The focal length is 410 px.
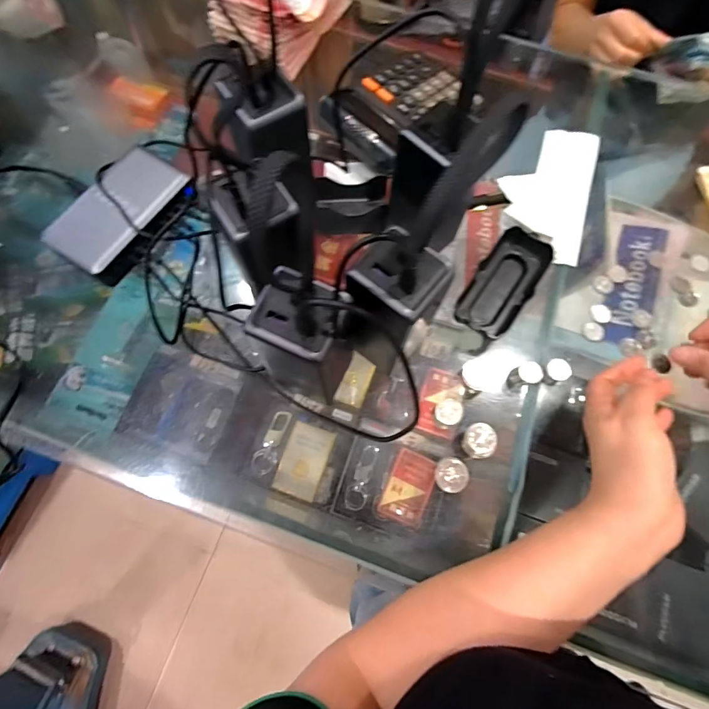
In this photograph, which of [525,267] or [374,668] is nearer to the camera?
[374,668]

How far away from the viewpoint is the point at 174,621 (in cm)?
115.8

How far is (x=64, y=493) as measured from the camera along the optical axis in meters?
1.263

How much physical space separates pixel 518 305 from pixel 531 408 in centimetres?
9.2

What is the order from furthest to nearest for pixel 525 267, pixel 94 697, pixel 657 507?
pixel 94 697, pixel 525 267, pixel 657 507

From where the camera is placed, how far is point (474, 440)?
0.328m

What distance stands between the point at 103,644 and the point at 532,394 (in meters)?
1.359

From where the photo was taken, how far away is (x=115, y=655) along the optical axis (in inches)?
44.23

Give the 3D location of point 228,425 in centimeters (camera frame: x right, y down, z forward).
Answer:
(-16.1, 9.1, 52.5)

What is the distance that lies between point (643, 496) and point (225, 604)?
1.239 m

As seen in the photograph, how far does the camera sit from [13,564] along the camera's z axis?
1.196 m

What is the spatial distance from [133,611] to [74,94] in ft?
4.177

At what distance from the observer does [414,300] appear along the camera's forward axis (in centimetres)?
24.2

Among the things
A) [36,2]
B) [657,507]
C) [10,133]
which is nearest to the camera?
[657,507]

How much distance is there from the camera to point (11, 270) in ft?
1.716

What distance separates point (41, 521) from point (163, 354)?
3.697ft

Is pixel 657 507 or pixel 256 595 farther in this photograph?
pixel 256 595

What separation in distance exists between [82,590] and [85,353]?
42.59 inches

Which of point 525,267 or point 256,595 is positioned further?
point 256,595

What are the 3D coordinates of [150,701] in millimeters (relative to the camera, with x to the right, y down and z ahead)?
(-543, 921, 1089)

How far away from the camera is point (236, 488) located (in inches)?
20.56

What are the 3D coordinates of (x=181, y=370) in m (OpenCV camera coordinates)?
(-0.227, 0.021, 0.537)

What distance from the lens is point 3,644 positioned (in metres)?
1.133
